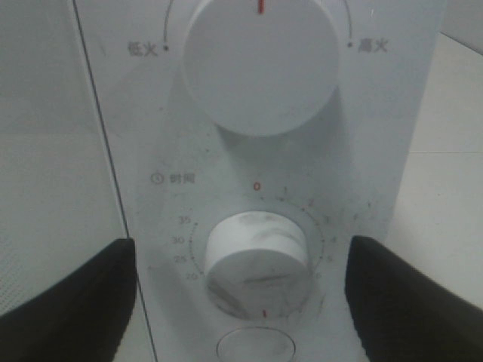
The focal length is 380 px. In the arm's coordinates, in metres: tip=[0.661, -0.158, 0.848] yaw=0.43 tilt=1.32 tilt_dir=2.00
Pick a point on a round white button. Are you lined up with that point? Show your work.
Round white button: at (256, 348)
Going straight down, the gripper lands at: (241, 264)
Offset right in the picture ~ 0.009 m
Offset up in the picture ~ 0.011 m (measured in the arm's xy plane; from this camera angle, the point appears below the landing spot)
Picture right, in the arm's axes = (cos(yaw), sin(yaw)) = (cos(0.43), sin(0.43)) = (0.909, 0.417)
Picture up, in the arm's axes = (-sin(yaw), cos(yaw)) = (-0.417, 0.909)
Move = offset right * picture right + offset up * picture up = 0.009 * (0.909, 0.417) + 0.011 * (-0.417, 0.909) = (0.004, 0.014) m
Target = tip + move = (0.661, -0.158) + (0.004, 0.014) = (0.665, -0.144) m
Distance to move = sqrt(0.004**2 + 0.014**2) = 0.015 m
Lined up (within 0.02 m)? 0.015 < 0.02, so yes
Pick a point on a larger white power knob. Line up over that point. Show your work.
Larger white power knob: at (260, 63)
Going straight down, the gripper lands at: (241, 264)
Offset right in the picture ~ 0.001 m
Offset up in the picture ~ 0.003 m
Picture right, in the arm's axes = (cos(yaw), sin(yaw)) = (cos(0.43), sin(0.43)) = (0.909, 0.417)
Picture up, in the arm's axes = (-sin(yaw), cos(yaw)) = (-0.417, 0.909)
Move = offset right * picture right + offset up * picture up = 0.001 * (0.909, 0.417) + 0.003 * (-0.417, 0.909) = (0.000, 0.003) m
Target = tip + move = (0.661, -0.158) + (0.000, 0.003) = (0.661, -0.155) m
Distance to move = sqrt(0.000**2 + 0.003**2) = 0.003 m
Lined up already (within 0.02 m)? 0.003 < 0.02, so yes
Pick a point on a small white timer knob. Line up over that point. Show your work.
Small white timer knob: at (256, 260)
Going straight down, the gripper lands at: (241, 264)
Offset right in the picture ~ 0.004 m
Offset up in the picture ~ -0.001 m
Picture right, in the arm's axes = (cos(yaw), sin(yaw)) = (cos(0.43), sin(0.43)) = (0.909, 0.417)
Picture up, in the arm's axes = (-sin(yaw), cos(yaw)) = (-0.417, 0.909)
Move = offset right * picture right + offset up * picture up = 0.004 * (0.909, 0.417) + (-0.001) * (-0.417, 0.909) = (0.004, 0.001) m
Target = tip + move = (0.661, -0.158) + (0.004, 0.001) = (0.665, -0.157) m
Distance to move = sqrt(0.004**2 + 0.001**2) = 0.004 m
Lined up already (within 0.02 m)? 0.004 < 0.02, so yes
